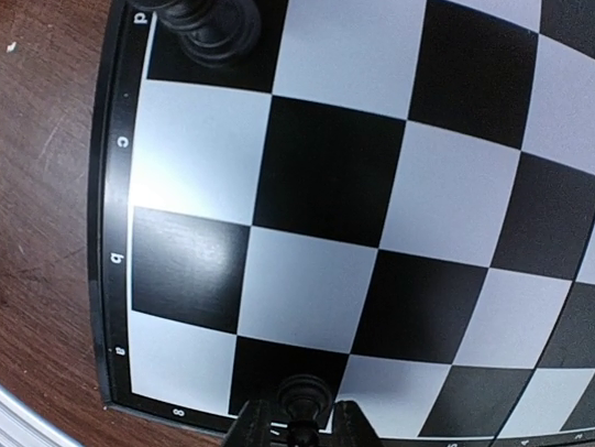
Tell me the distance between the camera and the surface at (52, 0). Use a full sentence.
In this image, the depth of the surface at (52, 0) is roughly 3.5 inches.
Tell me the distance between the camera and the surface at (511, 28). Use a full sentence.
In this image, the depth of the surface at (511, 28) is roughly 2.9 inches.
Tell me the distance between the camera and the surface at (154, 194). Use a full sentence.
In this image, the depth of the surface at (154, 194) is roughly 3.5 inches.
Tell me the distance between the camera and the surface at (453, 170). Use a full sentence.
In this image, the depth of the surface at (453, 170) is roughly 3.3 inches.
